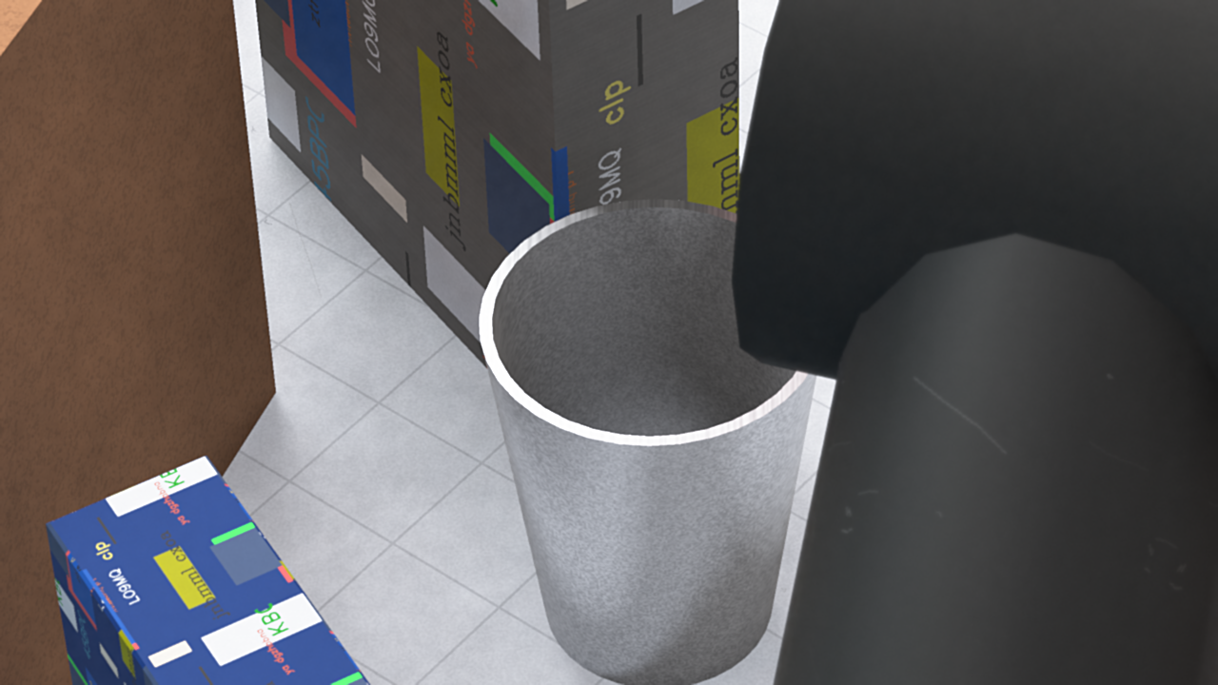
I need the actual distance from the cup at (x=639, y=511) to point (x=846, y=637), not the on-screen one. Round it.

Around 21 inches.

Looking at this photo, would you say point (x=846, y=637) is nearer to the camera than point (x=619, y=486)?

yes

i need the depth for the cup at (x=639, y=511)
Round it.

The cup at (x=639, y=511) sits about 44 inches away.

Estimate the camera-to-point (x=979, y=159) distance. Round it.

About 24 inches.

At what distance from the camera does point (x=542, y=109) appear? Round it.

Point (x=542, y=109) sits about 46 inches away.

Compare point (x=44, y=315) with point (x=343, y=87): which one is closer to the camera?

Point (x=44, y=315).

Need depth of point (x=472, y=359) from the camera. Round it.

Roughly 50 inches from the viewpoint.

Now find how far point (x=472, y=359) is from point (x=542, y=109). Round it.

About 5 inches apart.

